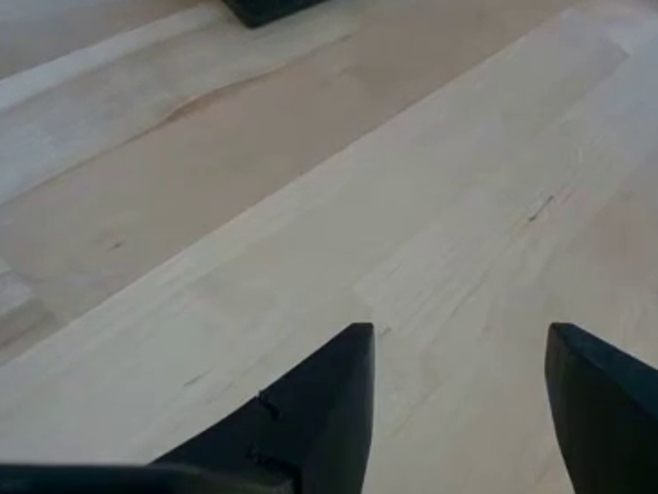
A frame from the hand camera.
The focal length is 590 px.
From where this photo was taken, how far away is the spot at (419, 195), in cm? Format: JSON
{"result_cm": 24.0}
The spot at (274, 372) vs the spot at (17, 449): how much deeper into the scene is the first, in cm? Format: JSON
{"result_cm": 2.5}
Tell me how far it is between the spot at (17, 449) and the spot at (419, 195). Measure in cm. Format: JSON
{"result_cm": 16.1}
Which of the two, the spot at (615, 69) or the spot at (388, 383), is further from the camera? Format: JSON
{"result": "spot at (615, 69)"}
